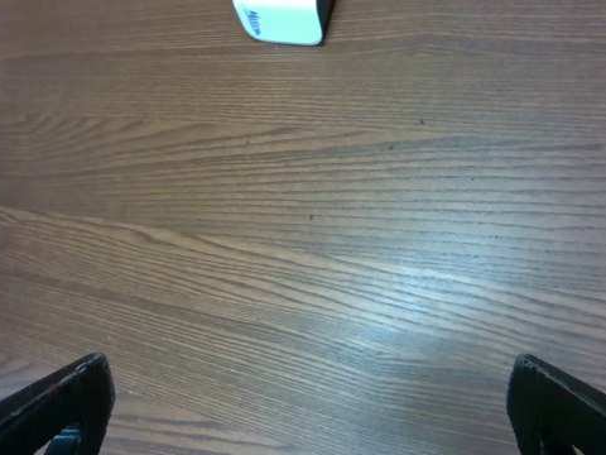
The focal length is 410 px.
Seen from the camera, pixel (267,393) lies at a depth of 35.9 cm.
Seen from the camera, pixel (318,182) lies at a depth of 38.7 cm.
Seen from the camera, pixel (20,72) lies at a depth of 55.5 cm.
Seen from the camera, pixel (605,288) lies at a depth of 29.9 cm.
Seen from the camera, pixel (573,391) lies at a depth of 7.2 cm.
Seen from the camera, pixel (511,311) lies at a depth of 31.4 cm.
